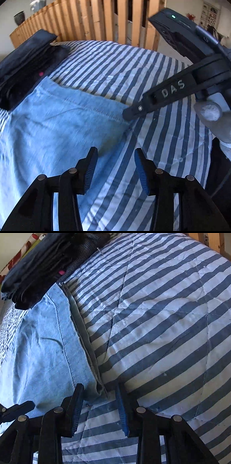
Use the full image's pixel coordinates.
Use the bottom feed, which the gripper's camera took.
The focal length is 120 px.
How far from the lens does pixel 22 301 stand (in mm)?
223

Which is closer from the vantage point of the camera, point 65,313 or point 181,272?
point 181,272

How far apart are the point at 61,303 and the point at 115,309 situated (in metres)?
0.106

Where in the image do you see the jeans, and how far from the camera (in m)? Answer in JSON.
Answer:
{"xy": [43, 346], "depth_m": 0.185}

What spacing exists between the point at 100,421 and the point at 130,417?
0.181ft

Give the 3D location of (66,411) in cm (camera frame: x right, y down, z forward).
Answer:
(-3.3, 4.4, 7.2)

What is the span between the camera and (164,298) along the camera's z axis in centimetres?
11.7

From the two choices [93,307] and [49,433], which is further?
[93,307]

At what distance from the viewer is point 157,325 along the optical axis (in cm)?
11.4

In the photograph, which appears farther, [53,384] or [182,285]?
[53,384]

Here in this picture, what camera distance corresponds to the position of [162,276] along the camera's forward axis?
0.410 feet

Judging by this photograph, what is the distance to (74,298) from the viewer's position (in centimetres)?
18.9

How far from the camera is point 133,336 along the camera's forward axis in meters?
0.123

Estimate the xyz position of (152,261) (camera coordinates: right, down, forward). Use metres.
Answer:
(0.057, -0.123, 0.138)

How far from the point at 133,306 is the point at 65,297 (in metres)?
0.125

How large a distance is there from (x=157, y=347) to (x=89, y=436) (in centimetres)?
11.9

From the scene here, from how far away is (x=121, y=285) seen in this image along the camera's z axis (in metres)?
0.150

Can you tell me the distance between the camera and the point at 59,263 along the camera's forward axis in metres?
0.200
